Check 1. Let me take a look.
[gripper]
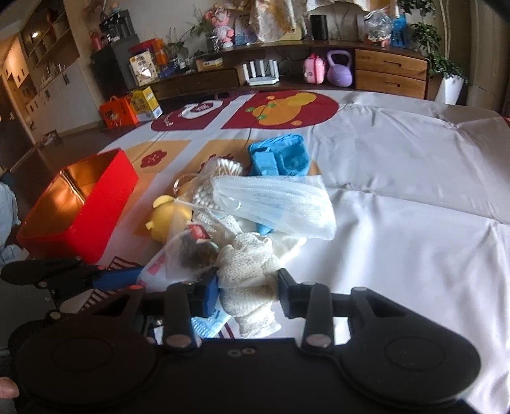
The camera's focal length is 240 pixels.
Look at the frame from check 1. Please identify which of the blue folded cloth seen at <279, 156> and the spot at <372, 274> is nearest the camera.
the spot at <372, 274>
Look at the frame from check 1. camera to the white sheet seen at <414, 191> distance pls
approx. 24.4 centimetres
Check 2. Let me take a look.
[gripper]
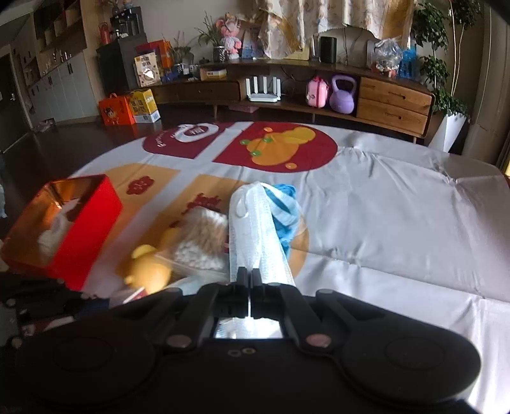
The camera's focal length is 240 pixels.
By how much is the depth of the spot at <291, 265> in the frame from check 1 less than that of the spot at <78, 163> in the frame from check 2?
139.8 centimetres
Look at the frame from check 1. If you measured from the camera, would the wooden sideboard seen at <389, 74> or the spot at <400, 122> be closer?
the spot at <400, 122>
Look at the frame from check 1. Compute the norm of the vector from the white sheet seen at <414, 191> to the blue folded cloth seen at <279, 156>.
approx. 18.3 centimetres
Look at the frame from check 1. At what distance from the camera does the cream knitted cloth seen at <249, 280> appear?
approx. 12.7 centimetres
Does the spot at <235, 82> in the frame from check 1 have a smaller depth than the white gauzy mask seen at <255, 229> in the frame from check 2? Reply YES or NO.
NO
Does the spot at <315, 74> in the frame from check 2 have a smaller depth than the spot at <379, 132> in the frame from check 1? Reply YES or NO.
NO
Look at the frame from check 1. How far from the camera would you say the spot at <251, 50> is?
approx. 148.7 centimetres
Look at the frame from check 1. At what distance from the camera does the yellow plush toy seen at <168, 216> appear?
approx. 22.7 centimetres
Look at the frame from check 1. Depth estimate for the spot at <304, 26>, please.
approx. 129.4 centimetres
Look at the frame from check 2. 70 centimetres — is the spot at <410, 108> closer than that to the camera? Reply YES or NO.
NO
